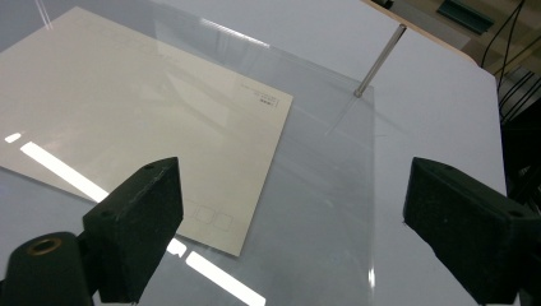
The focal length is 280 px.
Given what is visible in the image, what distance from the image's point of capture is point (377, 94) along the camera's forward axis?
26.1 cm

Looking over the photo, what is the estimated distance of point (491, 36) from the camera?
114.0 cm

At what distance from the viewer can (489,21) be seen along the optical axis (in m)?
1.116

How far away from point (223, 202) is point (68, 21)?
0.586 ft

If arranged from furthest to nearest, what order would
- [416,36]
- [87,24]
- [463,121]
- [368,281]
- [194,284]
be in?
[416,36] > [463,121] > [87,24] > [368,281] > [194,284]

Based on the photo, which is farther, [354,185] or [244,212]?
[354,185]

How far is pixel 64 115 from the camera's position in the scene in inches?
6.35

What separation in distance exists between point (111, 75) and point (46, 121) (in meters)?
0.049

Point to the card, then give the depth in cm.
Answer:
(128, 115), 17.3 cm

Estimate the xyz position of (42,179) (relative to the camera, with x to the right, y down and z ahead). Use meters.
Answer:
(-0.115, 0.013, 0.140)

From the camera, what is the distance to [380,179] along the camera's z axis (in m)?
0.204

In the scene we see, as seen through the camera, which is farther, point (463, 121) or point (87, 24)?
point (463, 121)

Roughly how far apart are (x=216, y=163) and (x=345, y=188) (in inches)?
3.49

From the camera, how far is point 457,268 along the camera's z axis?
0.241 feet

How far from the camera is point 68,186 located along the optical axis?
14.1 cm

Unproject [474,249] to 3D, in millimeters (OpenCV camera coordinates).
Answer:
(50, 24, 68)

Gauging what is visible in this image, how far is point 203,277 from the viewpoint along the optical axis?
136 mm

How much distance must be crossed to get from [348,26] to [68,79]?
0.281m
